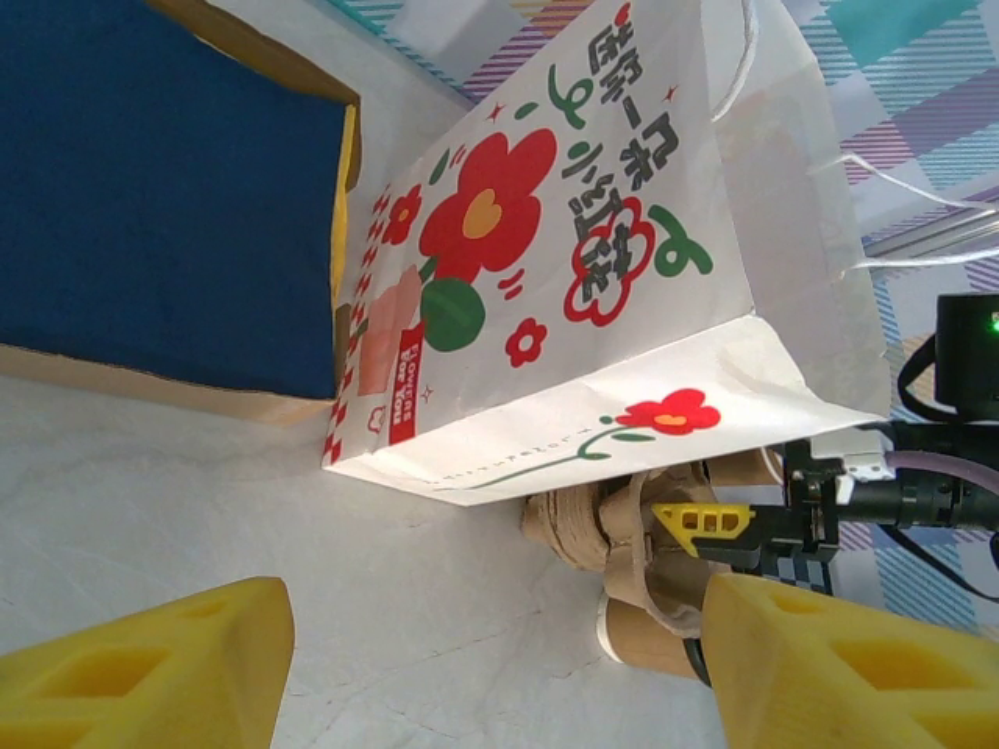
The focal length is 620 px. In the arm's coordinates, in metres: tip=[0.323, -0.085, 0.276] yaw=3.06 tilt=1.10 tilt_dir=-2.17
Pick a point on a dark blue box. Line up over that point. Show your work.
Dark blue box: at (156, 188)
Where the gripper would land: (77, 640)
Offset right in the image: about -0.025 m (measured parallel to the ground, though from here the point appears right of the landing spot)
Offset up in the image: about 0.205 m
Image right, in the arm's axes = (cos(yaw), sin(yaw)) = (cos(3.06), sin(3.06)) = (-0.997, 0.082)
Image up, in the arm's axes = (-sin(yaw), cos(yaw)) = (-0.082, -0.997)
Move = offset right * image right + offset up * image up = -0.025 * (-0.997, 0.082) + 0.205 * (-0.082, -0.997) = (0.008, -0.206) m
New position = tip + move = (0.323, -0.085) + (0.008, -0.206) = (0.331, -0.291) m
Distance to move = sqrt(0.008^2 + (-0.206)^2) = 0.206 m
Lined up before the move (within 0.02 m)? 0.206 >= 0.02, so no
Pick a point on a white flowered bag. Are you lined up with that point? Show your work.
White flowered bag: at (593, 250)
Where the gripper would land: (77, 640)
Offset right in the image: about 0.094 m
Offset up in the image: about 0.135 m
Image right, in the arm's axes = (cos(yaw), sin(yaw)) = (cos(3.06), sin(3.06)) = (-0.997, 0.082)
Image up, in the arm's axes = (-sin(yaw), cos(yaw)) = (-0.082, -0.997)
Move = offset right * image right + offset up * image up = 0.094 * (-0.997, 0.082) + 0.135 * (-0.082, -0.997) = (-0.105, -0.127) m
New position = tip + move = (0.323, -0.085) + (-0.105, -0.127) = (0.218, -0.212) m
Distance to move = sqrt((-0.105)^2 + (-0.127)^2) = 0.165 m
Lined up (within 0.02 m)? 0.165 >= 0.02, so no
